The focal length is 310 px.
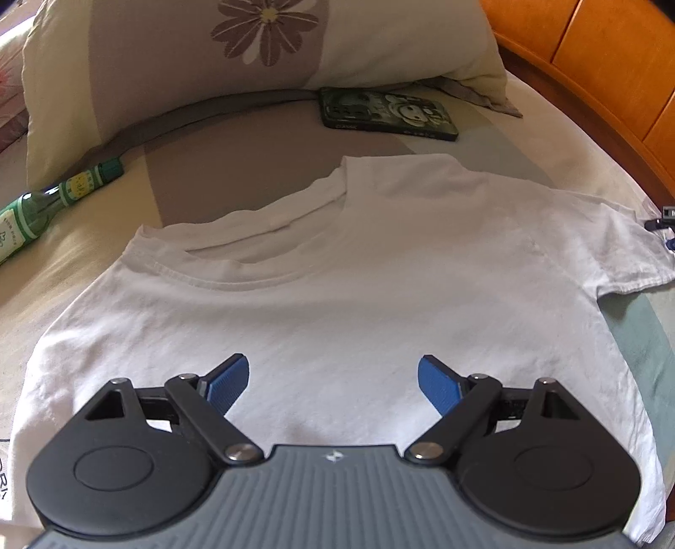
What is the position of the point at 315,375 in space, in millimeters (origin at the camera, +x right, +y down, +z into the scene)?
(-11, 53, 178)

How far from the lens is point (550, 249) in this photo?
9.63 inches

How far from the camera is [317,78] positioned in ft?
0.95

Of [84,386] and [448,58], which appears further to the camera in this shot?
[448,58]

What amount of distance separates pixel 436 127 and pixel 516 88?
334mm

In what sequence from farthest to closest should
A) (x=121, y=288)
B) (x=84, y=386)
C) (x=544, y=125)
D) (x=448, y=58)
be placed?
(x=544, y=125) → (x=448, y=58) → (x=121, y=288) → (x=84, y=386)

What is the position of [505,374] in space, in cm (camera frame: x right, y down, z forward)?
(11.6, 6.1, 18.5)

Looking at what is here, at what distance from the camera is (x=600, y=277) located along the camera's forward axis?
23.4 cm

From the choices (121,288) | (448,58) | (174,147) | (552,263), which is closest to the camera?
(121,288)

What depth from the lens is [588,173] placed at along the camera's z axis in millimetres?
335

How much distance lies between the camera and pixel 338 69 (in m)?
0.28

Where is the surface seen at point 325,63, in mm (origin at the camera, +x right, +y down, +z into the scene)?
(-10, -232, 271)

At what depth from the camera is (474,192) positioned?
0.26m

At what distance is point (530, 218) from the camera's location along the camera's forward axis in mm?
261

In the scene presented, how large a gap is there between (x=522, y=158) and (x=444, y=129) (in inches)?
4.36

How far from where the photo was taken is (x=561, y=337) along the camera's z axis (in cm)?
20.2

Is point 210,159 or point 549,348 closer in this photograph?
point 549,348

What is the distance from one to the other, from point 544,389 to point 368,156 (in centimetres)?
23.4

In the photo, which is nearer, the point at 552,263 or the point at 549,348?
the point at 549,348

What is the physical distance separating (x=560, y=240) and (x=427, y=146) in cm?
17.0

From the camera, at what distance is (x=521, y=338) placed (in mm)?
199

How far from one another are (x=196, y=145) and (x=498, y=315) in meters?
0.31

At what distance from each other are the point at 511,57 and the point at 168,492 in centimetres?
83.7
